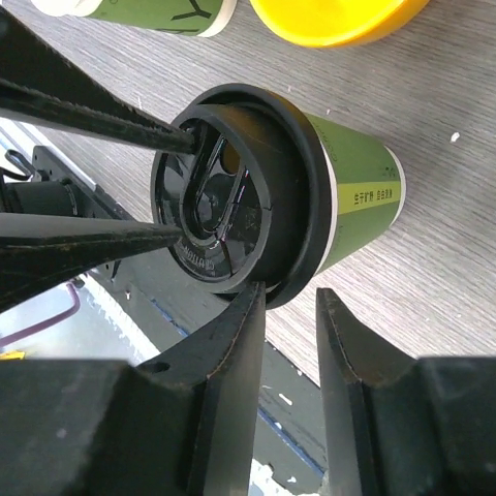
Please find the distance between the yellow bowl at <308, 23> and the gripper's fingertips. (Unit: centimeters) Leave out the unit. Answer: 13.8
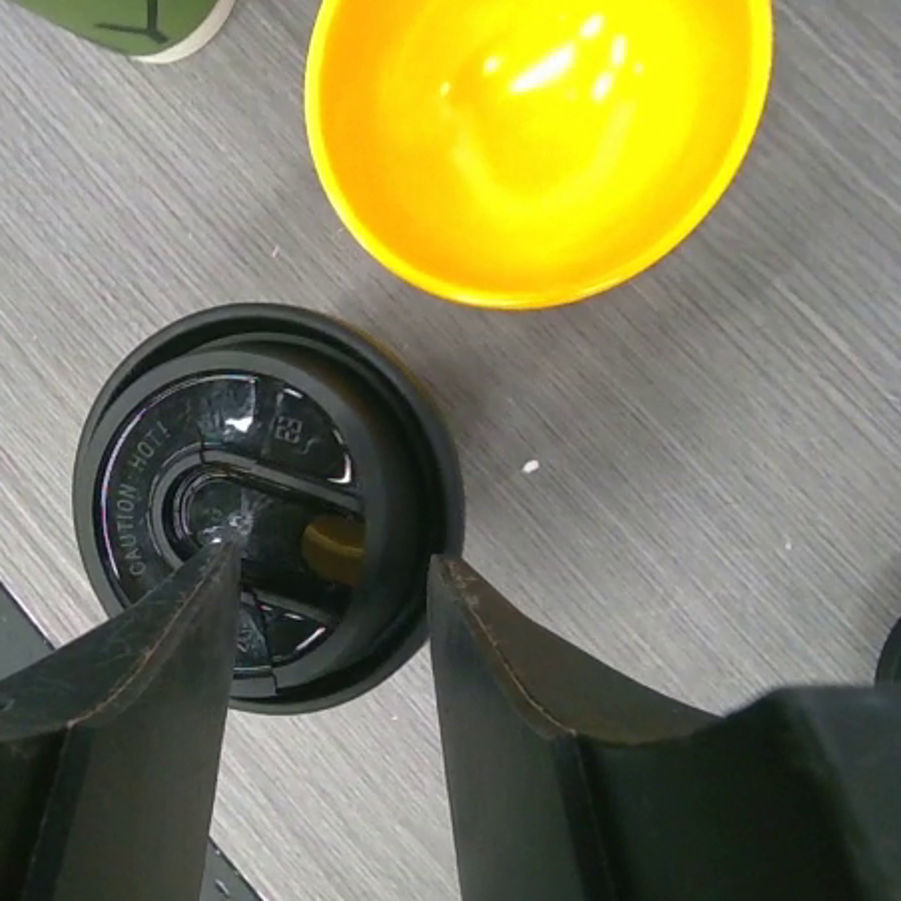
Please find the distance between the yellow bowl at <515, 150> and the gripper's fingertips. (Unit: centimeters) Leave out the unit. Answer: 14.7
